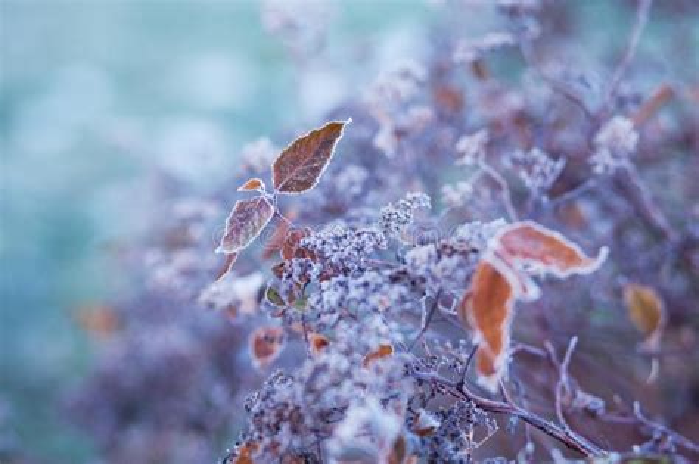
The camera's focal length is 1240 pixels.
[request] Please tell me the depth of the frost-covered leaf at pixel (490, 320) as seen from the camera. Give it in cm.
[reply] About 33.3 cm.
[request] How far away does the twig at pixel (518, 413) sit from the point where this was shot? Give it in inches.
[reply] About 14.3 in from the camera.
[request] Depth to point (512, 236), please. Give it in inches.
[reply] 13.2 in, roughly.
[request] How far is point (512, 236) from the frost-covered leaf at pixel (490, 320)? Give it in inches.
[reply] Estimated: 0.9 in.
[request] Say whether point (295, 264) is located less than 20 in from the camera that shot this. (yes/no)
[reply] yes
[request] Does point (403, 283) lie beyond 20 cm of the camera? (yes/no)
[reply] yes
